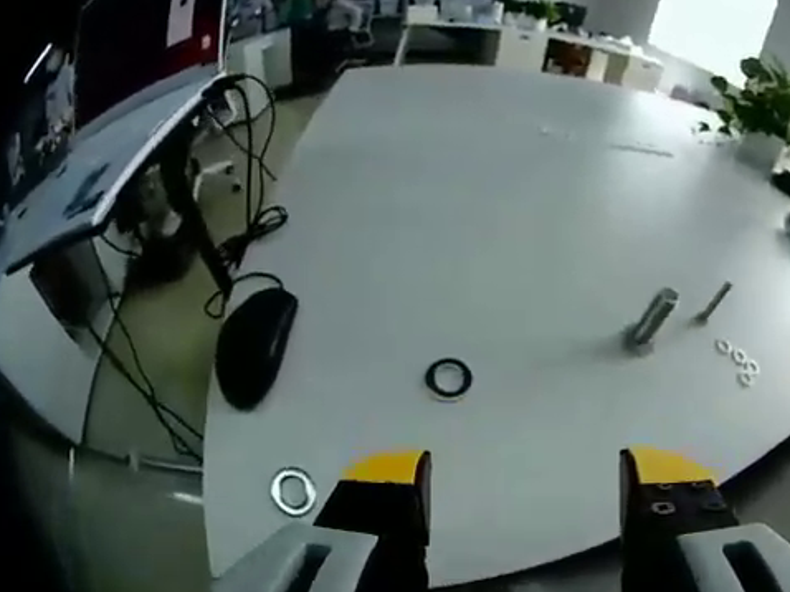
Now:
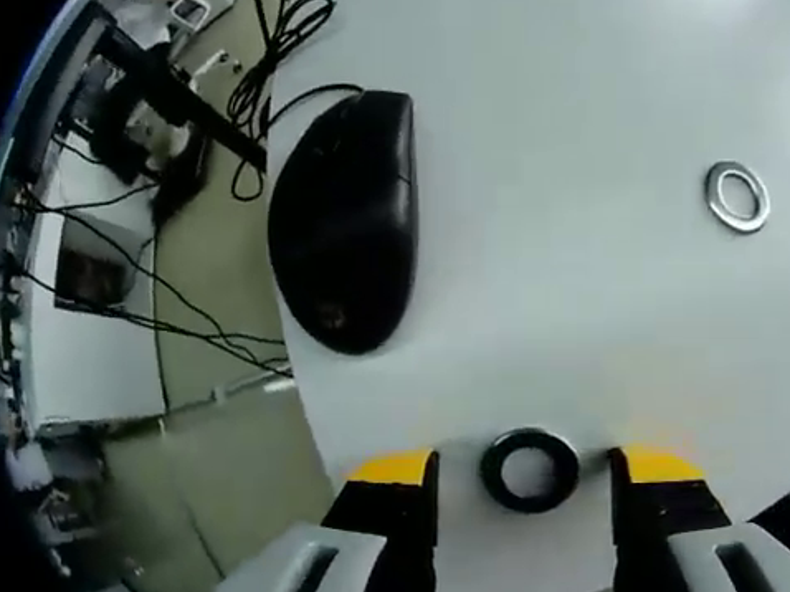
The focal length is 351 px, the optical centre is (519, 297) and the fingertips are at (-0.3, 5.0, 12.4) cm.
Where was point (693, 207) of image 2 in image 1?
[416, 381]
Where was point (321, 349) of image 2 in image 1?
[225, 406]
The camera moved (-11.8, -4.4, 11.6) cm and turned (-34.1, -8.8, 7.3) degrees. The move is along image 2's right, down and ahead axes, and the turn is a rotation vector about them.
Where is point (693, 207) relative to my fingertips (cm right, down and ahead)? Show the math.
In image 1: (416, 381)
Lens distortion: too large to triangulate
Estimated depth: about 14.3 cm
Right of the camera: about 7.9 cm
Down from the camera: about -4.1 cm
Offset = (right, down, depth) - fingertips = (7.9, -4.1, 14.3) - (-0.3, 5.0, 12.4) = (8.2, -9.1, 1.9) cm
Between the fingers? no
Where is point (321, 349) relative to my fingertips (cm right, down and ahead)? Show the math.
In image 1: (225, 406)
Lens distortion: too large to triangulate
Estimated depth: about 13.9 cm
Right of the camera: about -9.0 cm
Down from the camera: about 2.3 cm
Offset = (right, down, depth) - fingertips = (-9.0, 2.3, 13.9) - (-0.3, 5.0, 12.4) = (-8.7, -2.7, 1.5) cm
Between the fingers? no
